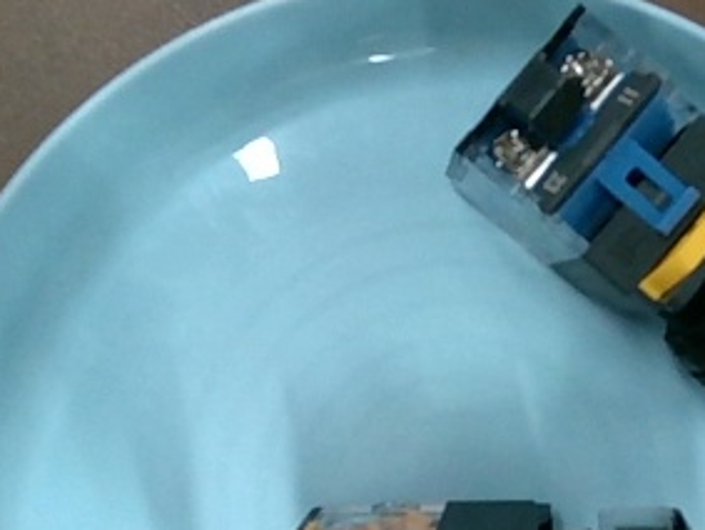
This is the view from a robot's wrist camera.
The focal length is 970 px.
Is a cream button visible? No
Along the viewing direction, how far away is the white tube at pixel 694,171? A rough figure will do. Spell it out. White tube not found
